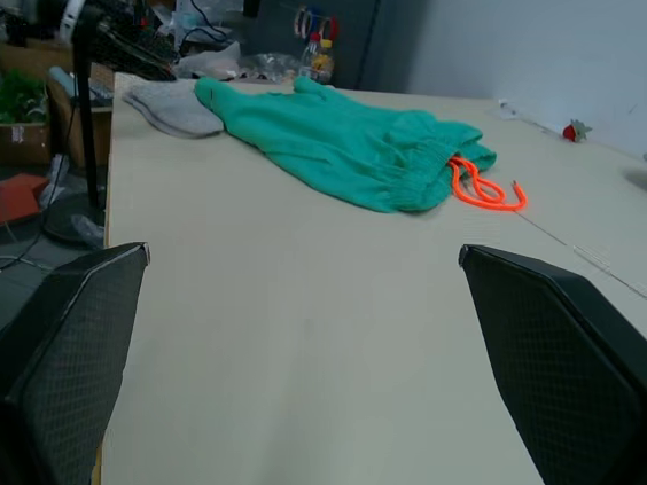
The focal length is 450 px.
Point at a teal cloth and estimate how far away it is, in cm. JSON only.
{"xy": [377, 158], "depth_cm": 49.4}
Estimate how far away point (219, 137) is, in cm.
52.8
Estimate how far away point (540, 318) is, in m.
0.073
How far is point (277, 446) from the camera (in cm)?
18.9
